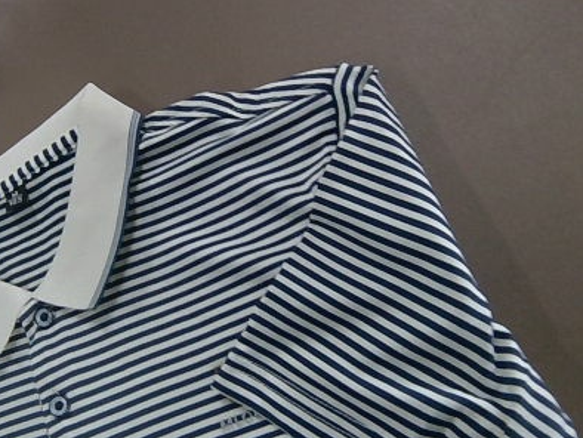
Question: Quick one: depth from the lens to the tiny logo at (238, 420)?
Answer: 32.5 cm

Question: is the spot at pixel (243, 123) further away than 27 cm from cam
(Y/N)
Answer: Y

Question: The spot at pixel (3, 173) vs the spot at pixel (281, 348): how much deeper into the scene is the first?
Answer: 7.4 cm

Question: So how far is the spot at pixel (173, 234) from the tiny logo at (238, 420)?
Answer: 10.1 cm

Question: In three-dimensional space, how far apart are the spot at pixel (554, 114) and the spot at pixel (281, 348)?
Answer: 16.1 cm

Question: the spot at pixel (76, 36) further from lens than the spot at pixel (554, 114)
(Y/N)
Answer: Y

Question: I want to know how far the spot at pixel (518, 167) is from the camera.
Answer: 31.5 cm

